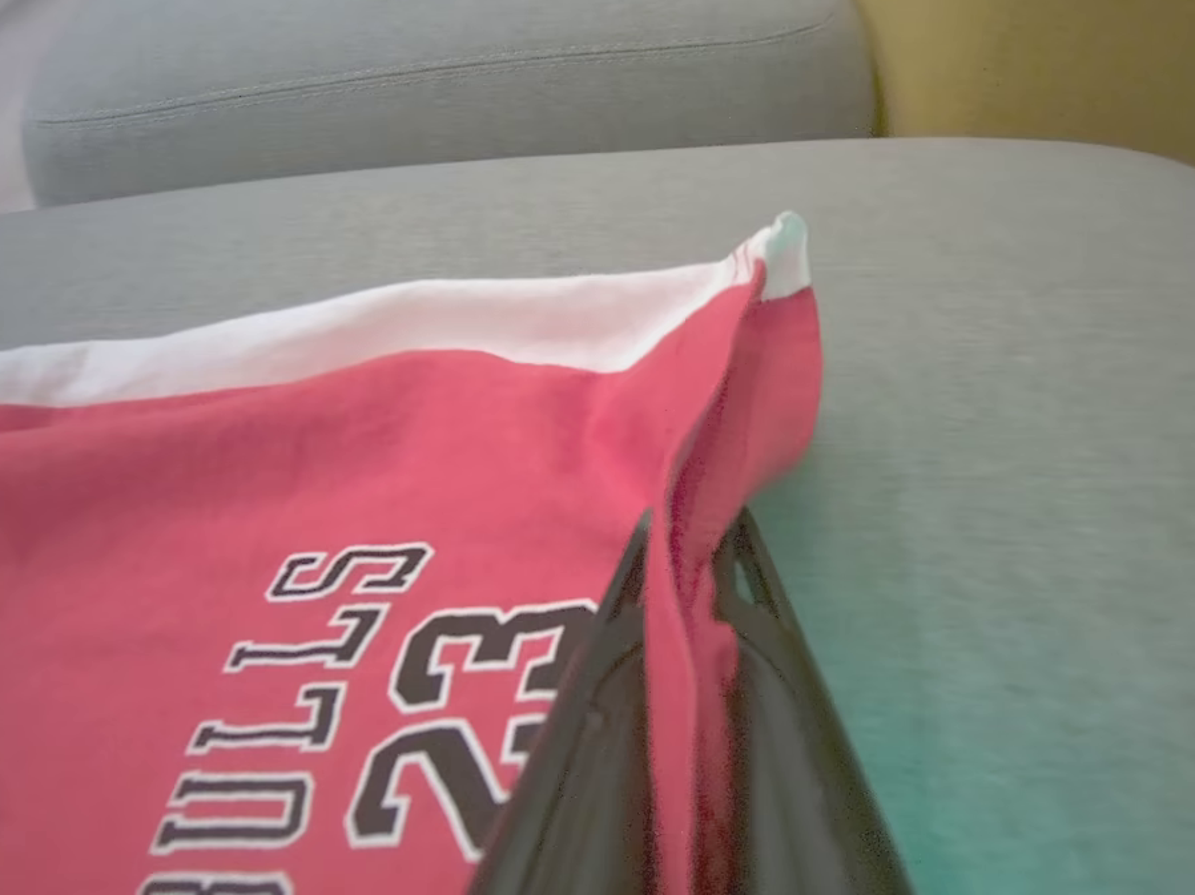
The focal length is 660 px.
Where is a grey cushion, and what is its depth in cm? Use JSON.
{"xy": [268, 55], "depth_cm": 38.5}
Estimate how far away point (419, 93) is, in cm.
38.4
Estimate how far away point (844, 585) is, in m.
0.15
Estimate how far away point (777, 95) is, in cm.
41.2
